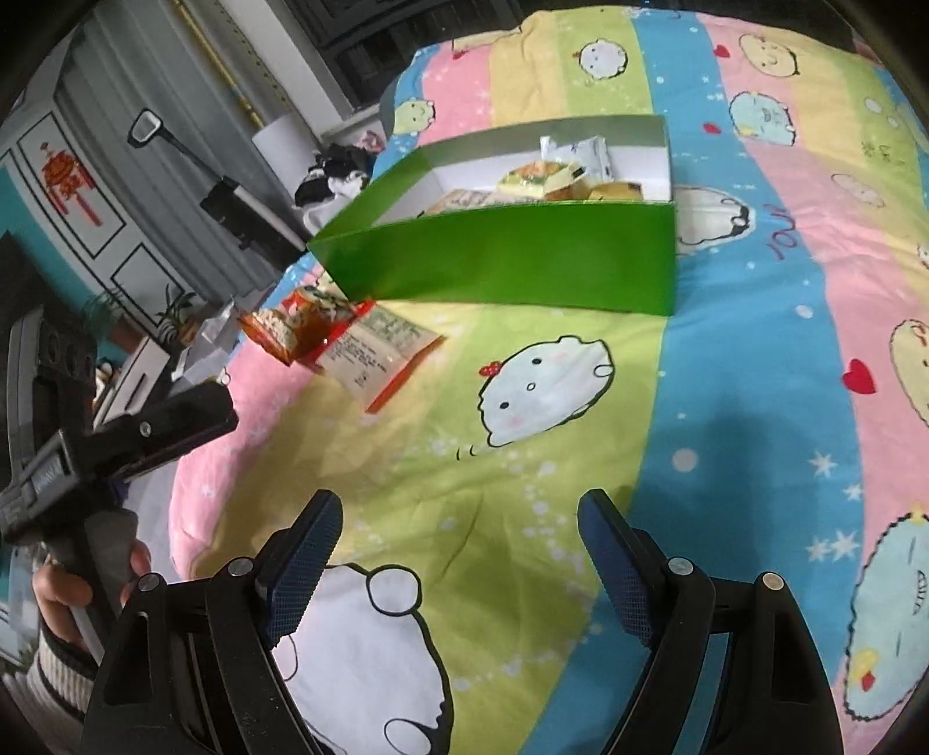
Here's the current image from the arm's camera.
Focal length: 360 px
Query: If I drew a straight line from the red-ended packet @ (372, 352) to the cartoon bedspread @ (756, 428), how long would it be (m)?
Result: Approximately 0.236 meters
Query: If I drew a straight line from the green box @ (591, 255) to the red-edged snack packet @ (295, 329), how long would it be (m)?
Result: Approximately 0.220 meters
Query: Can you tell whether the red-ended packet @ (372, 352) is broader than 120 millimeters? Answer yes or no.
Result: No
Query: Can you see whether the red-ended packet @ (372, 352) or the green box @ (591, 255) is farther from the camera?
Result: The red-ended packet
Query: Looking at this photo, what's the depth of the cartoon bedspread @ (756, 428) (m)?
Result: Approximately 0.123 meters
